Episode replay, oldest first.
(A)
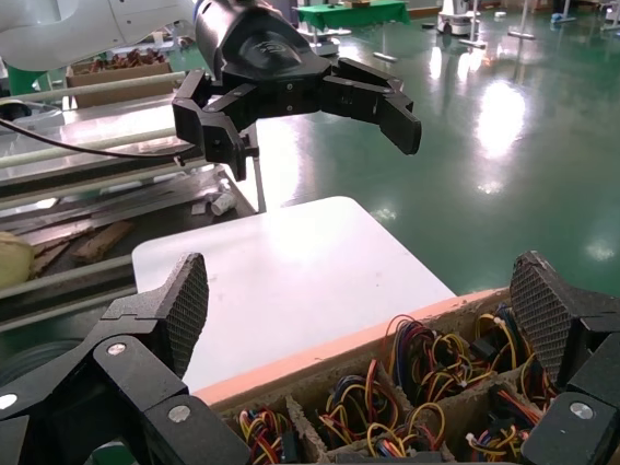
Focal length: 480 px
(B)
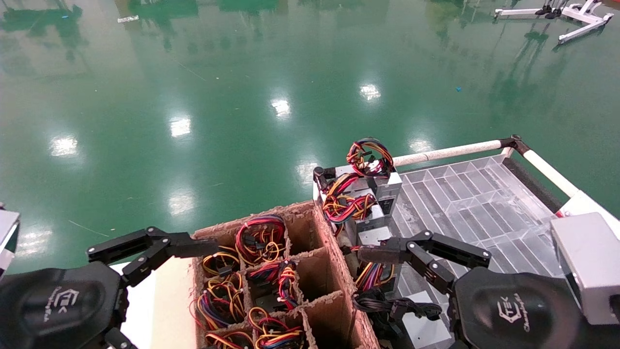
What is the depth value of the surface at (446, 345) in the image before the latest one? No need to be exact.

46 centimetres

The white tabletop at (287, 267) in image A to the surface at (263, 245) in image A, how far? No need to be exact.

11 centimetres

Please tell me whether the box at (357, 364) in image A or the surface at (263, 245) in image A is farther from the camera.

the surface at (263, 245) in image A

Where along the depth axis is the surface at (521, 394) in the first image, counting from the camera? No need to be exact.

43 centimetres

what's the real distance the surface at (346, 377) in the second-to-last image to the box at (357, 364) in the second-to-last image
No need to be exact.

4 centimetres

